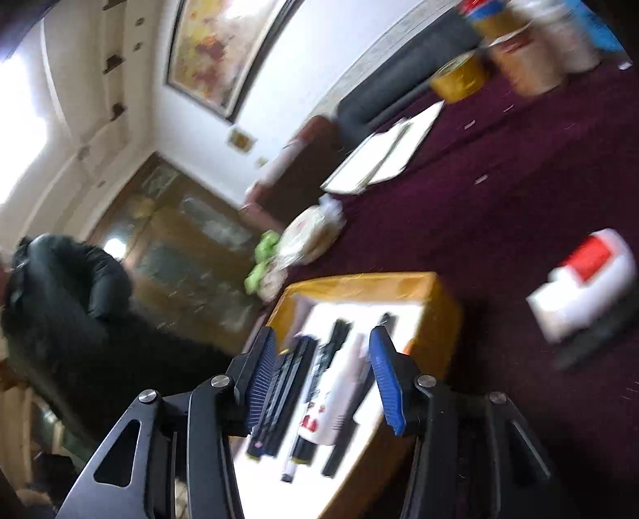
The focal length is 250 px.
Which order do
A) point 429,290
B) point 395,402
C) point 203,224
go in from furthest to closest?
point 203,224
point 429,290
point 395,402

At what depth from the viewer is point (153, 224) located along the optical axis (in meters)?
2.730

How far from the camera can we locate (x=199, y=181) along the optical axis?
3.092m

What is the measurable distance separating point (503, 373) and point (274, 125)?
7.871 feet

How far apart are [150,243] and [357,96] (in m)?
2.853

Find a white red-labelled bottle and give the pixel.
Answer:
[584, 279]

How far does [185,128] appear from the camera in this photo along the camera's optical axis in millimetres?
2421

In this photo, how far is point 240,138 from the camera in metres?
2.324

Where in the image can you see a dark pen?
[601,337]

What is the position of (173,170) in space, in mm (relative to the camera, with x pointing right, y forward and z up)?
(-2041, 2961, 1267)

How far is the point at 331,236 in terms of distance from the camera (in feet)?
1.334

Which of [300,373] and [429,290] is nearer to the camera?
[429,290]

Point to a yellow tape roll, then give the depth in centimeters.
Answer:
(460,76), 28.4 centimeters

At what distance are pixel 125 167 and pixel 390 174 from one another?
3867 mm

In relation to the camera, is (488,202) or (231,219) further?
(231,219)

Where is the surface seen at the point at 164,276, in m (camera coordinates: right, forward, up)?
(-1.915, 2.686, -0.197)

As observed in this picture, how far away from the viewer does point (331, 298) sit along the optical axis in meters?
0.270

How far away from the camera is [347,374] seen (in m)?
0.169

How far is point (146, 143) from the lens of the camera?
274.3 centimetres

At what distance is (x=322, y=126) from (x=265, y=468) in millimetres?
1918
